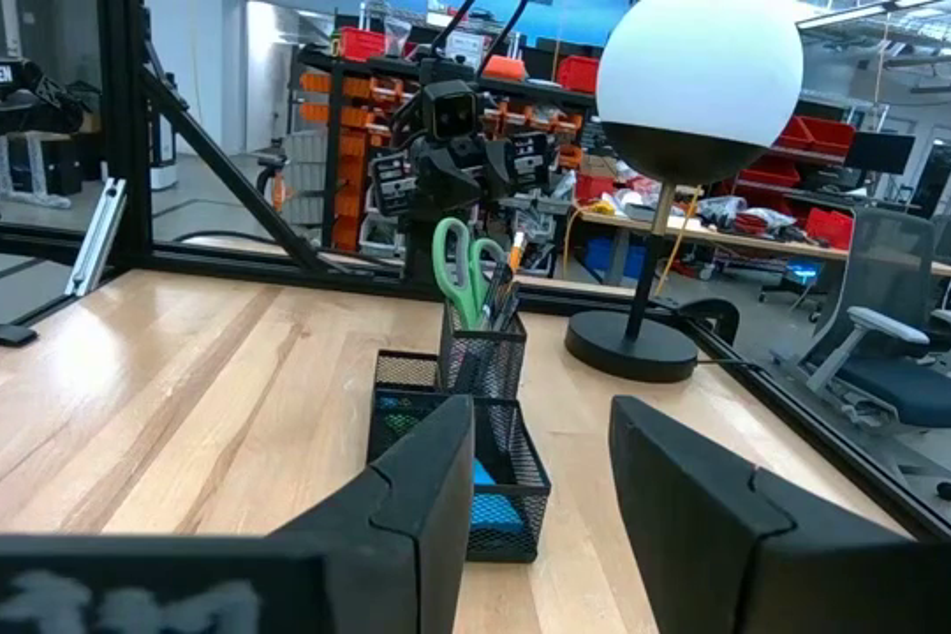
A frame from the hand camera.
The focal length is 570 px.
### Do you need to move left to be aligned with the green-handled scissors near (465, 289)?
yes

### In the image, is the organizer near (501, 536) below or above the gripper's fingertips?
below

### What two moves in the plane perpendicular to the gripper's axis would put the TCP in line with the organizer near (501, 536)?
left: 2 millimetres, then down: 177 millimetres

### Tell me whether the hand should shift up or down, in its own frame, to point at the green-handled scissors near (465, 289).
down

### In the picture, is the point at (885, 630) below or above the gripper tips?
below

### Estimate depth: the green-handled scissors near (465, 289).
450 millimetres

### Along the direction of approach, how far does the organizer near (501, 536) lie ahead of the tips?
167 millimetres

